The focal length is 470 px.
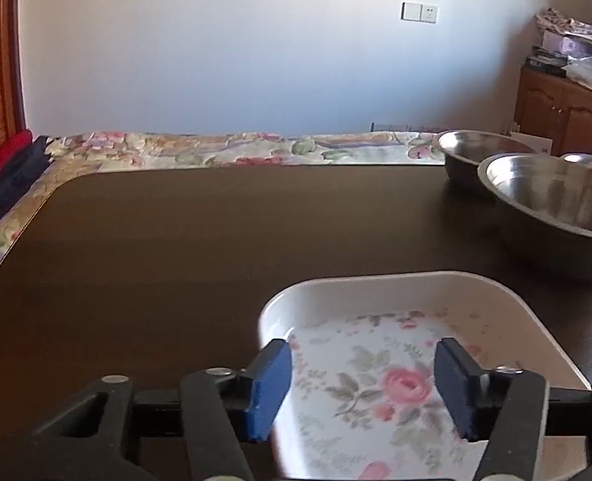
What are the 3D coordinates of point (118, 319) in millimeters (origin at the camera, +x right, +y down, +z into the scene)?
(-114, 49, 284)

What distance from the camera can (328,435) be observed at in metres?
0.196

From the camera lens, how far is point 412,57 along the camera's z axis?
6.708ft

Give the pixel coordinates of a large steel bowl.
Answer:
[578, 213]

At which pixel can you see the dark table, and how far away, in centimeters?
(172, 258), 34.9 centimeters

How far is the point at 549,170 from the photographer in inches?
15.49

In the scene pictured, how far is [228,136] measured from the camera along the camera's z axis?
56.09 inches

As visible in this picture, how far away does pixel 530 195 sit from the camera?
392mm

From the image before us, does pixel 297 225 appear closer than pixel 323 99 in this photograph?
Yes

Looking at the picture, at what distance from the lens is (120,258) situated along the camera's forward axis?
0.346 metres

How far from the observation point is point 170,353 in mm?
261

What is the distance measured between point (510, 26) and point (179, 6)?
5.124 ft

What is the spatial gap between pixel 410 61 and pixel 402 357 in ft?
6.815

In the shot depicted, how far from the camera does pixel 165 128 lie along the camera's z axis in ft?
6.960

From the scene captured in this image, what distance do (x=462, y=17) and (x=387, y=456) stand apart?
223.3 centimetres

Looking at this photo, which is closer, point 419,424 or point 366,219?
point 419,424

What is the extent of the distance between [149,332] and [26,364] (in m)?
0.082

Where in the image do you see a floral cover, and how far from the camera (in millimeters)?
(236, 147), 1364 millimeters

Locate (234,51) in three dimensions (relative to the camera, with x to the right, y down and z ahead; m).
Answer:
(-0.294, -0.834, 1.985)

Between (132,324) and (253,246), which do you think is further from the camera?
(253,246)
